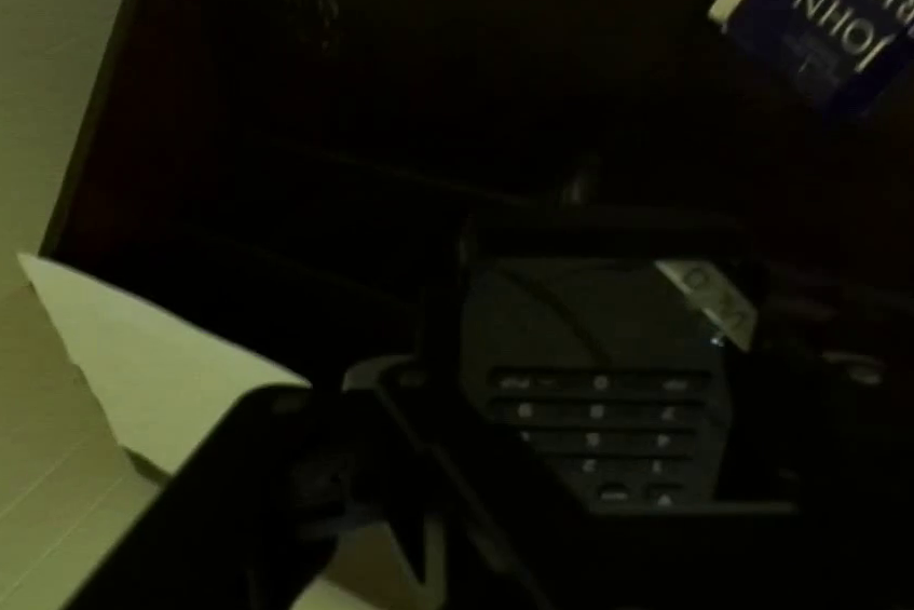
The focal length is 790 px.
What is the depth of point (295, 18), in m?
0.674
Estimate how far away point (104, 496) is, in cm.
81.4
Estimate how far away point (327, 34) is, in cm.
66.5
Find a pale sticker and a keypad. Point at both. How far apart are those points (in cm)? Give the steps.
Pale sticker: at (709, 299), depth ≈ 15.8 cm
Keypad: at (598, 438), depth ≈ 15.9 cm
Difference in the image plane ≈ 3.6 cm
Depth difference = 15.9 - 15.8 = 0.1 cm
Straight-line distance = √(difference in the image plane² + depth difference²) = √(3.6² + 0.1²) = 3.6 cm
